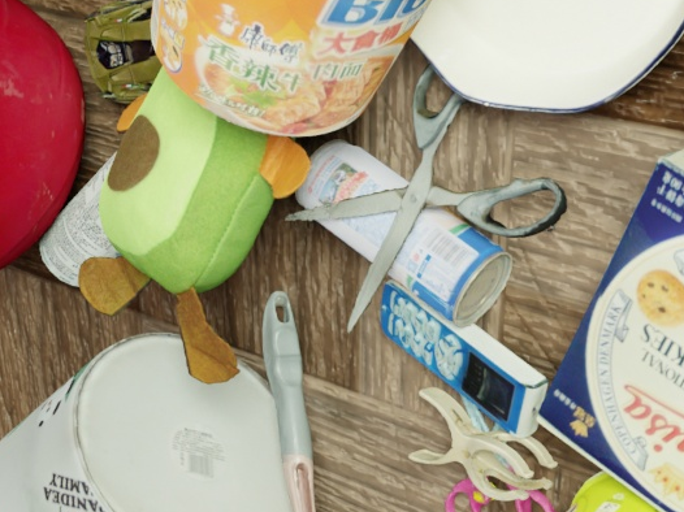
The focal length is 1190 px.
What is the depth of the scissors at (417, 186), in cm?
68.2
